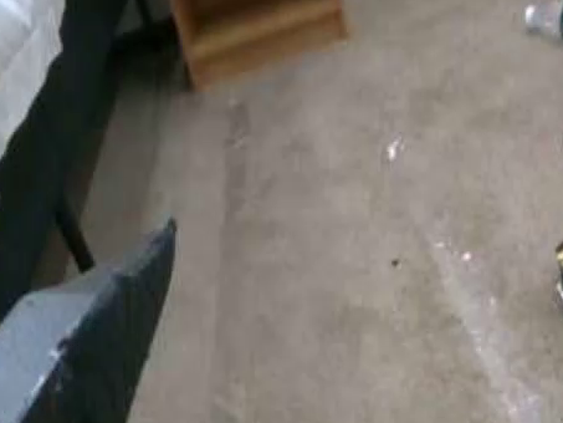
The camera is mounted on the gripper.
The spot at (395, 34) is how far from the camera, in centimeters? Answer in JSON.
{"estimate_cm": 147.3}

Looking at this photo, what's the depth of the spot at (384, 371), in centimeters? Answer in JSON.
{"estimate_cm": 77.1}

Tell me the distance between the camera and the spot at (206, 319). Report lengths in centimeters. Answer in JSON.
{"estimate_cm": 95.9}

